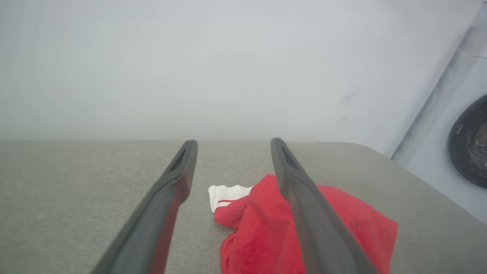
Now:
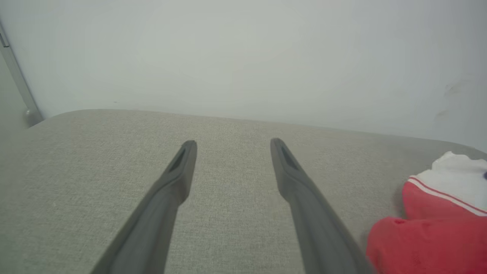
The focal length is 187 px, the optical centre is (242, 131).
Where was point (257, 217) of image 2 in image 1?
hidden
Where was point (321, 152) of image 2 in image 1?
[225, 169]
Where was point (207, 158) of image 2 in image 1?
[92, 194]
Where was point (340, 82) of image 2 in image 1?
[255, 97]
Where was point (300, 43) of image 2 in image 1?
[212, 62]
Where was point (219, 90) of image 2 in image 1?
[133, 109]
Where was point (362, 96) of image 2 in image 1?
[276, 108]
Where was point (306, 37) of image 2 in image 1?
[218, 57]
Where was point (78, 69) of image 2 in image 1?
out of view
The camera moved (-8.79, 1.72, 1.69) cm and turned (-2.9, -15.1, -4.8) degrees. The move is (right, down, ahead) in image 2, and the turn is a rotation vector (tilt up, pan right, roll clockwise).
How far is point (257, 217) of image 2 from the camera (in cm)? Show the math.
In image 1: hidden, so can't triangulate
Estimated depth ≈ 20.9 cm
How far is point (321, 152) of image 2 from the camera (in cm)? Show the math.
In image 1: (225, 169)
Lens distortion: small
Corrected for the turn = (225, 169) rotated by (2.9, 15.1, 4.8) degrees = (272, 160)
Shift in x = 272 − 321 = -49 px
Pixels from centre = 272 − 242 = 30 px
Depth = (focal length × move right − pixels from centre × move ahead) ÷ shift = (187 × (-8.79) − 30 × 1.69) ÷ (-49) = (-1643.73 − 50.7) ÷ (-49) = -1694.43 ÷ (-49) = 34.6 cm
